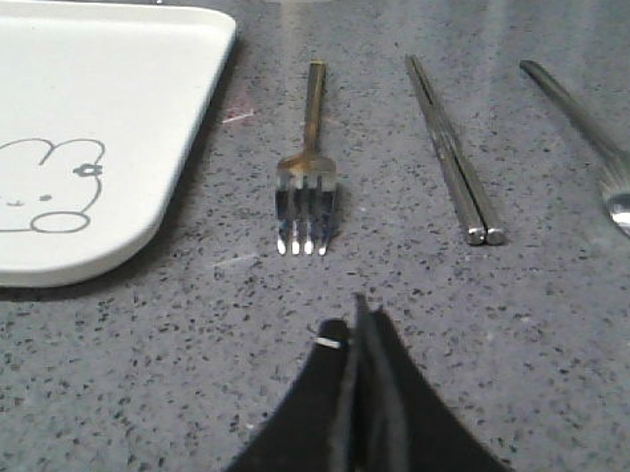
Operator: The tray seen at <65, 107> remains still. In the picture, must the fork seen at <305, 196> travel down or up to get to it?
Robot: Up
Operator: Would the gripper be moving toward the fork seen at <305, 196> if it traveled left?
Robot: Yes
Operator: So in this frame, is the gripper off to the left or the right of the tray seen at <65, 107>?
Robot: Right
